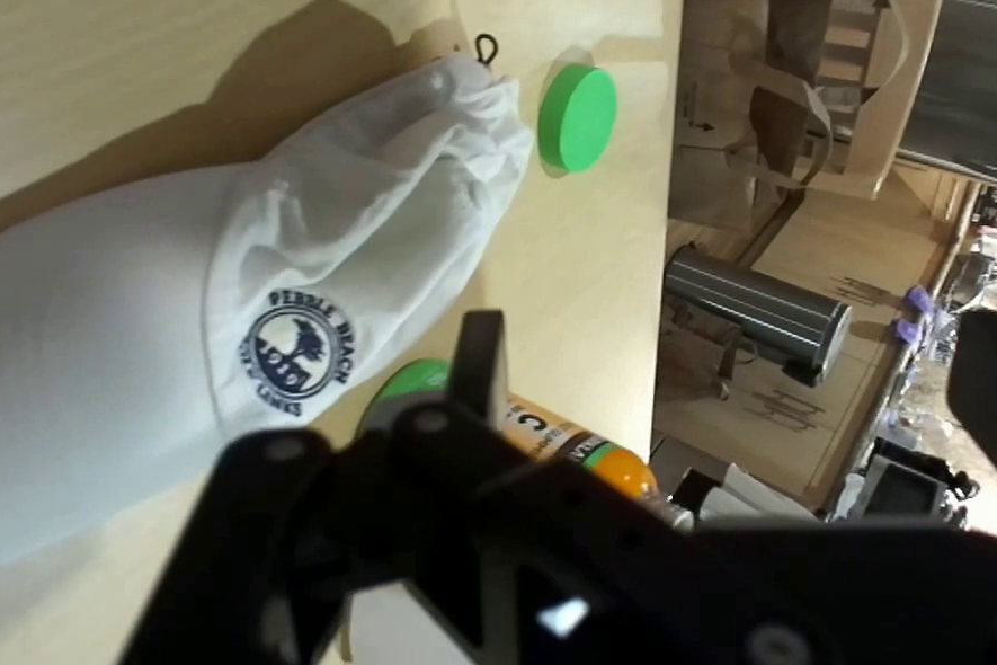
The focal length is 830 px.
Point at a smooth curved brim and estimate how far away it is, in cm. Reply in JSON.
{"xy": [68, 339], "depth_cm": 25.5}
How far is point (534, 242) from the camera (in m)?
0.56
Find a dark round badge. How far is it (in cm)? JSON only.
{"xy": [295, 353], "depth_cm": 31.6}
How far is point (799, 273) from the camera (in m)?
3.63
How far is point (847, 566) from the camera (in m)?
0.09
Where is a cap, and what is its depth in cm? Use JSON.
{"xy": [216, 293], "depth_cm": 28.4}
